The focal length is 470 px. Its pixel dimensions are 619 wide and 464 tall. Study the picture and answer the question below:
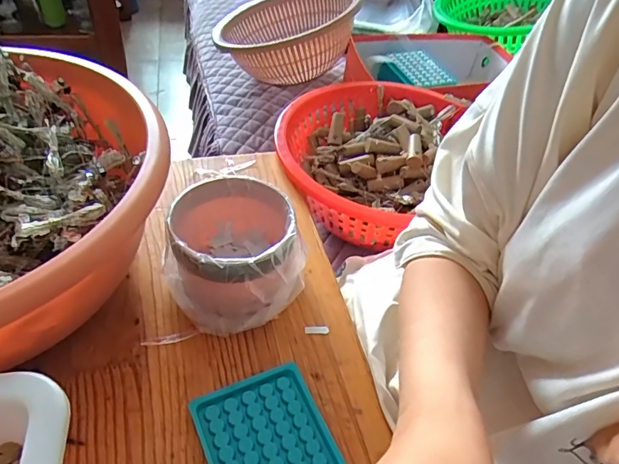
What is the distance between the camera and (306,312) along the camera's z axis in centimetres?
45.7

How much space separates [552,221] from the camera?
0.25 meters

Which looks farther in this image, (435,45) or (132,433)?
(435,45)

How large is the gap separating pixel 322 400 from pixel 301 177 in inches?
11.27

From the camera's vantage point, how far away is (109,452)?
0.35m

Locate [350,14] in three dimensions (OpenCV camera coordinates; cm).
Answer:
(7.4, -39.1, 83.9)

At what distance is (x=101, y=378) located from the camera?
39.3 centimetres

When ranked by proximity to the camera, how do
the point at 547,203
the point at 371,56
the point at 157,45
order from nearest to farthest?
the point at 547,203
the point at 371,56
the point at 157,45

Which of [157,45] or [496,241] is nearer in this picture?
[496,241]

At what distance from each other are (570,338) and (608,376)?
0.03m

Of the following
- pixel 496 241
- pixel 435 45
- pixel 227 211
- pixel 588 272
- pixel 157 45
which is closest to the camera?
pixel 588 272

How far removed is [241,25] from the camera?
3.243ft

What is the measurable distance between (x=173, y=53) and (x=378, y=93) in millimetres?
1457

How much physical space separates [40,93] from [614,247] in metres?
0.49

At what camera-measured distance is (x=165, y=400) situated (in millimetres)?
385

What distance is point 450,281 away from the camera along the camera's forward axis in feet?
1.02

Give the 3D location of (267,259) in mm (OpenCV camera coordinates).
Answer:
(-35, 23, 395)

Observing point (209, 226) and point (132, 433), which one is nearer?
point (132, 433)

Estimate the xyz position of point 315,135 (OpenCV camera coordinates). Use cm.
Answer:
(0.9, -14.8, 71.9)

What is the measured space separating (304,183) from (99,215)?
266 mm

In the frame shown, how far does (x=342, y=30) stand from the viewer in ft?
2.79

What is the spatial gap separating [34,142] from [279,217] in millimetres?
238

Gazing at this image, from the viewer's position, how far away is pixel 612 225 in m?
0.21
